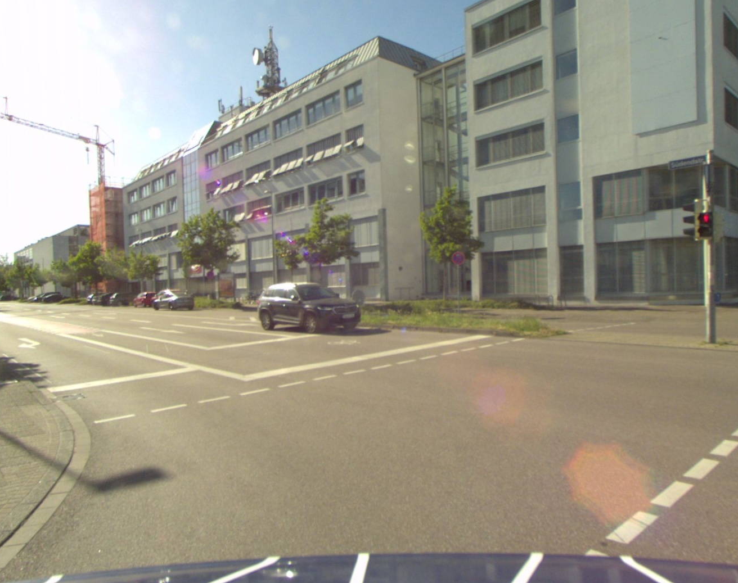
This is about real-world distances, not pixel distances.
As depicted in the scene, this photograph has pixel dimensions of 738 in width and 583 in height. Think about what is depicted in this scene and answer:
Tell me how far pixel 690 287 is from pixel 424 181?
2151cm

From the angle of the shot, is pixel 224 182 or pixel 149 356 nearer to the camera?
pixel 149 356

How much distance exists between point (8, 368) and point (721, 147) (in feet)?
93.2

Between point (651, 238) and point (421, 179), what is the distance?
2000cm

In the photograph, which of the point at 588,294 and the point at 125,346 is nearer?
the point at 125,346

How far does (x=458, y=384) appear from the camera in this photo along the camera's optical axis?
8673 millimetres

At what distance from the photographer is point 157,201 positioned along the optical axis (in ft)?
238

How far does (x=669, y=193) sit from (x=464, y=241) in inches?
483

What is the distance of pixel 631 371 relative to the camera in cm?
922

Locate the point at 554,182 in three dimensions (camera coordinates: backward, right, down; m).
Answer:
(-28.50, 10.27, -5.98)

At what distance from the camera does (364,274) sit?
139 ft

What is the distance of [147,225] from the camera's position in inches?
2982

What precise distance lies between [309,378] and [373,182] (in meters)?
31.2

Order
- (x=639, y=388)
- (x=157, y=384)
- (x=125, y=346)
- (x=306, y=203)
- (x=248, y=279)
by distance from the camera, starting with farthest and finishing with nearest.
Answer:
1. (x=248, y=279)
2. (x=306, y=203)
3. (x=125, y=346)
4. (x=157, y=384)
5. (x=639, y=388)

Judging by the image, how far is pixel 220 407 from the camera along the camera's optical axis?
305 inches

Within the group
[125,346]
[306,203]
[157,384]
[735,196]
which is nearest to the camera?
[157,384]

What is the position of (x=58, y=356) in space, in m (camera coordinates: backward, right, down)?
(-14.56, -8.91, 1.88)

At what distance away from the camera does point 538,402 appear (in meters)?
7.10

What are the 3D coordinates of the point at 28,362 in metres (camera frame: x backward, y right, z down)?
(-13.58, -9.11, 1.91)

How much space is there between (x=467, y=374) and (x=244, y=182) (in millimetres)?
48266

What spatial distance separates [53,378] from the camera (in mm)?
11043

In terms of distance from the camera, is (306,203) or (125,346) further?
(306,203)

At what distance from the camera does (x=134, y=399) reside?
8710mm
